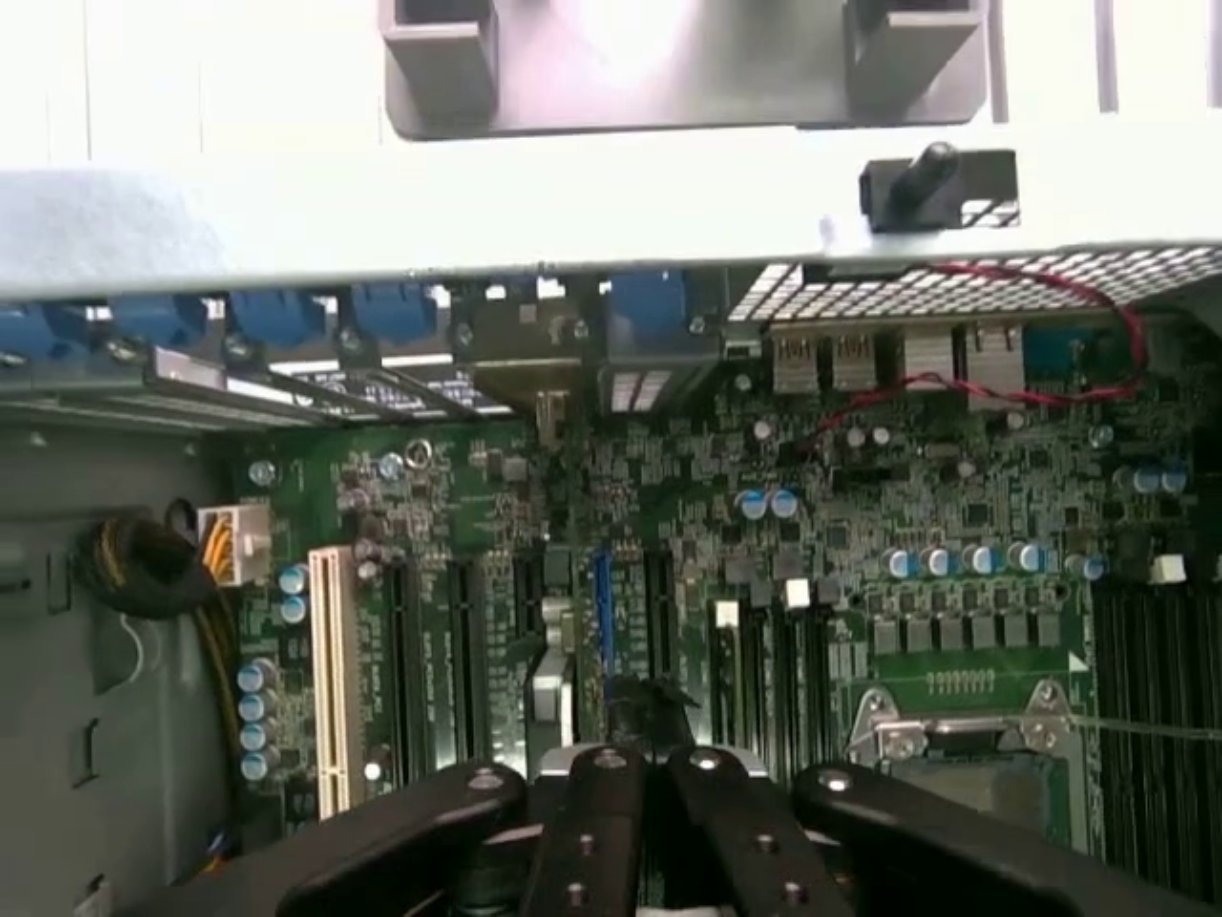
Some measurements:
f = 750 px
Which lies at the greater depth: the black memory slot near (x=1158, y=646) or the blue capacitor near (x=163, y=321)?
The black memory slot
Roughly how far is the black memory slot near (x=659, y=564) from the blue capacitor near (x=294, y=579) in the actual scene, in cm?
11.3 centimeters
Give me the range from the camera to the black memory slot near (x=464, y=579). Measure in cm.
23.5 centimeters
